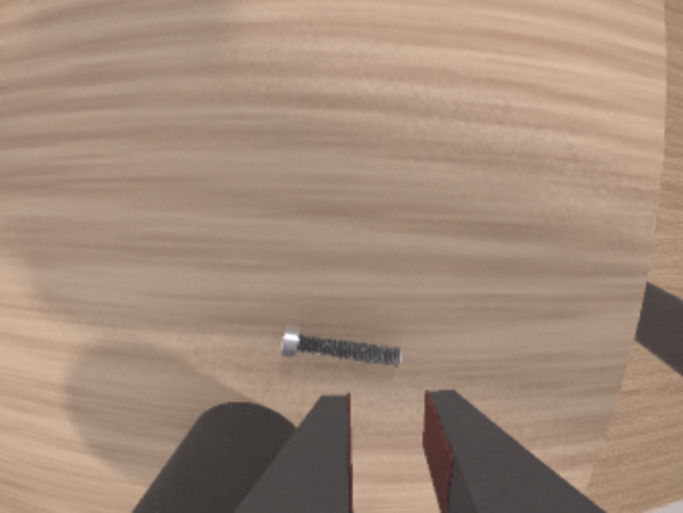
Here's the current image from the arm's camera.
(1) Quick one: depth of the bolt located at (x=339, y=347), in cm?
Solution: Estimated at 16.6 centimetres.
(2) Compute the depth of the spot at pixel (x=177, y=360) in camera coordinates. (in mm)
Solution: 177 millimetres, roughly.
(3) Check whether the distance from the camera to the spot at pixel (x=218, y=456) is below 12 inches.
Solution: Yes
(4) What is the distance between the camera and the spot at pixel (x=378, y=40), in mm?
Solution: Maybe 146 millimetres.
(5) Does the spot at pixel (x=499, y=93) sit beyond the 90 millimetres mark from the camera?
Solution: Yes
